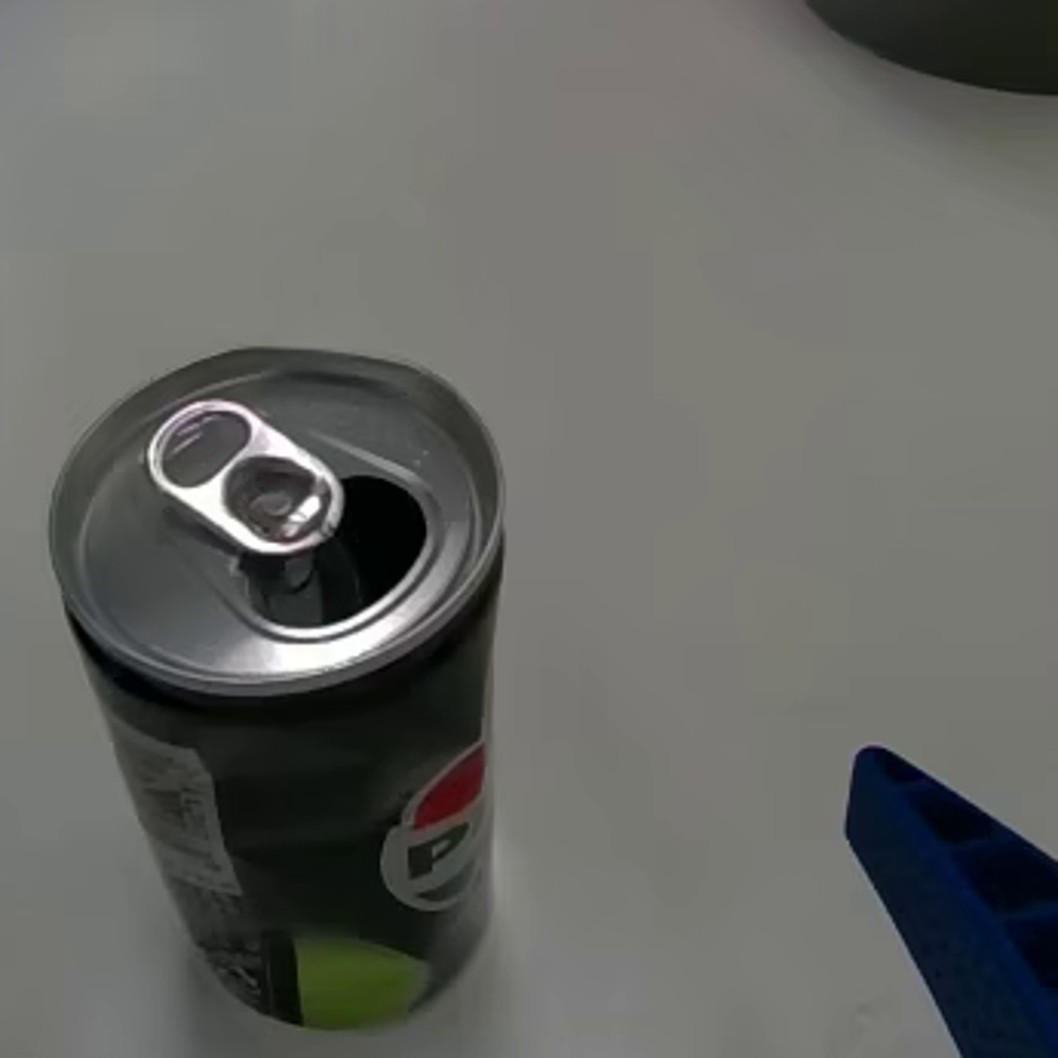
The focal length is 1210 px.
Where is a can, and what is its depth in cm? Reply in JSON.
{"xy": [286, 627], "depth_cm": 12.8}
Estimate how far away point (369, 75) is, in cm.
40.8
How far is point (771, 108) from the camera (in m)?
0.389
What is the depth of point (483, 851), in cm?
17.7
